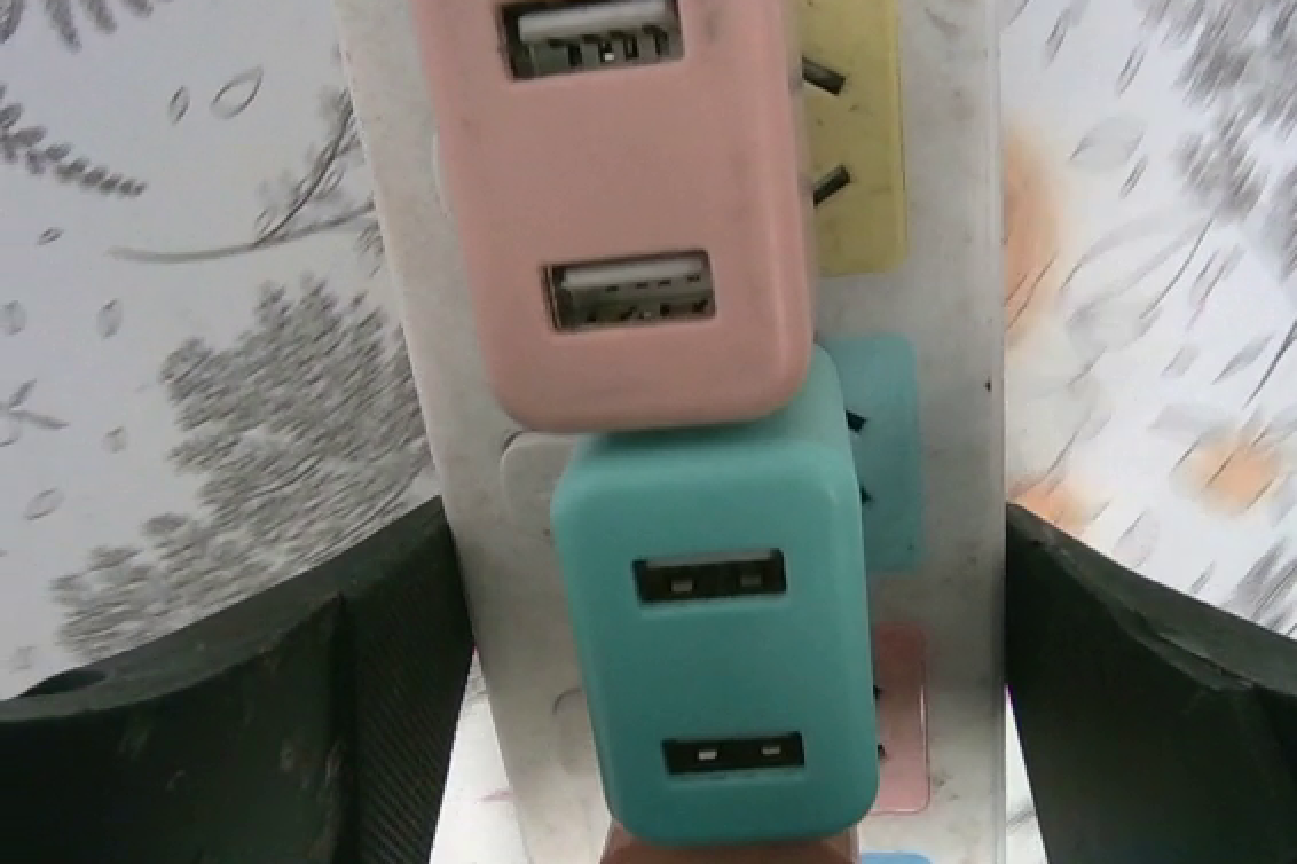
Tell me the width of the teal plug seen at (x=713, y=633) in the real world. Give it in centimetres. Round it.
3 centimetres.
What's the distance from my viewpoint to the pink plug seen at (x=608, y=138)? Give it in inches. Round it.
3 inches.
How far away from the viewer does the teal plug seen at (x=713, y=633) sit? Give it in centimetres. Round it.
9 centimetres.
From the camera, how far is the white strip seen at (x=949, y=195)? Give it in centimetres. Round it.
11 centimetres.
